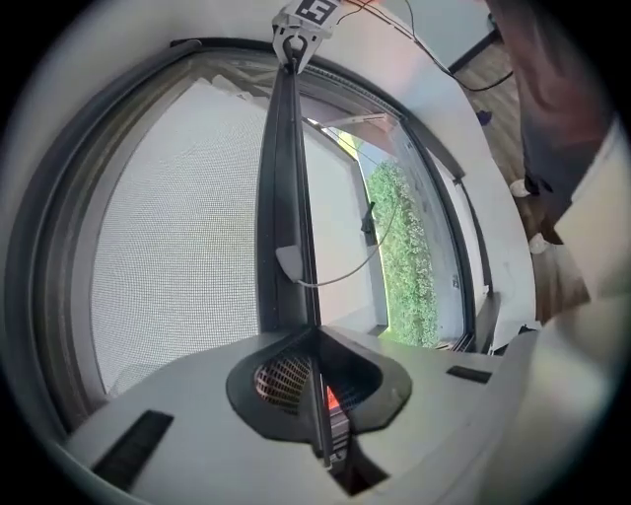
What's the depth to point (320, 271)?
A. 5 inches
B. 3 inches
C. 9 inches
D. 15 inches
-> D
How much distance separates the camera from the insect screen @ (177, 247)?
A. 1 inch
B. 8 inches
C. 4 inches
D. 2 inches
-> B
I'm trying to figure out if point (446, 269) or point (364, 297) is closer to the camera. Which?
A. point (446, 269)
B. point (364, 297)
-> A
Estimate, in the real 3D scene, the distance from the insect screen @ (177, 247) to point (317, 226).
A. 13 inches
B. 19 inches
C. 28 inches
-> A
